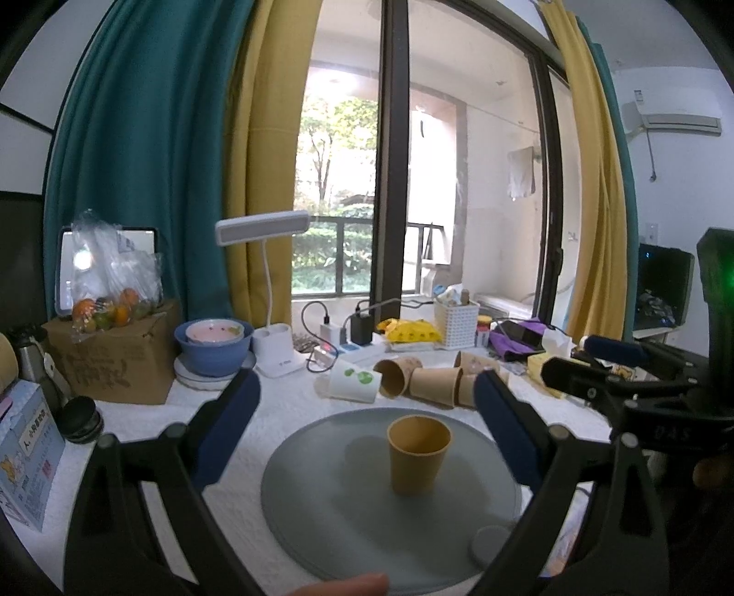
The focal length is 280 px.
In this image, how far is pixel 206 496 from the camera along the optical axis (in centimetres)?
21.7

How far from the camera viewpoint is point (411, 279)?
99.66 inches

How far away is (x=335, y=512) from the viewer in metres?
0.231

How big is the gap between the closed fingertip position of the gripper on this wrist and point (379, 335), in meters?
0.596

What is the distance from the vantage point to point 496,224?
221.6 cm

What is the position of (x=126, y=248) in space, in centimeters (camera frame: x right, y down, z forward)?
(-44.6, -9.4, 37.9)

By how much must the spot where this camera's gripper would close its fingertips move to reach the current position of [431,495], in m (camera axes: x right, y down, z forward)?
(0.076, 0.190, 0.126)

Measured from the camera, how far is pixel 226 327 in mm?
538

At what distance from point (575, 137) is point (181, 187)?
5.358 feet

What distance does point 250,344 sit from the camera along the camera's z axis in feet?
1.825

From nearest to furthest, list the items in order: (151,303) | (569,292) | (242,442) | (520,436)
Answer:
1. (520,436)
2. (242,442)
3. (151,303)
4. (569,292)

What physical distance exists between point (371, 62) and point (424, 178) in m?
1.617

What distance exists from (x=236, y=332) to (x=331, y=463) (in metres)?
0.342

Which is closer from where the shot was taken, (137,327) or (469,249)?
(137,327)

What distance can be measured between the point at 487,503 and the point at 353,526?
152 mm

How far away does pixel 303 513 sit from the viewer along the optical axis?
225mm

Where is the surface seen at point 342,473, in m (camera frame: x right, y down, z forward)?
(-0.027, 0.212, 0.294)

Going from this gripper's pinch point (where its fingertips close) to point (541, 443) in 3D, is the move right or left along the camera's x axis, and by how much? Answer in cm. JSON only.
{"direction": "right", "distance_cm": 5.5}

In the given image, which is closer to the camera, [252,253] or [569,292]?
[252,253]

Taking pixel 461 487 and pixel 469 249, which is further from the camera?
pixel 469 249

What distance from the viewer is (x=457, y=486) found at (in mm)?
268

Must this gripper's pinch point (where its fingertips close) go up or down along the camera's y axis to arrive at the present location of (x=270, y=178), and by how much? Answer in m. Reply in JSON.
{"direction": "up", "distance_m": 0.267}

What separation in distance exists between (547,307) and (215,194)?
1322 millimetres

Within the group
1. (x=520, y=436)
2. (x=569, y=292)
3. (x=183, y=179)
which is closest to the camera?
(x=520, y=436)

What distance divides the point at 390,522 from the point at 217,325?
0.494m

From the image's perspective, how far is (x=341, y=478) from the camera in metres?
0.285

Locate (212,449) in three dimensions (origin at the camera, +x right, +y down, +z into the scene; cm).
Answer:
(-4.8, 4.8, 7.0)
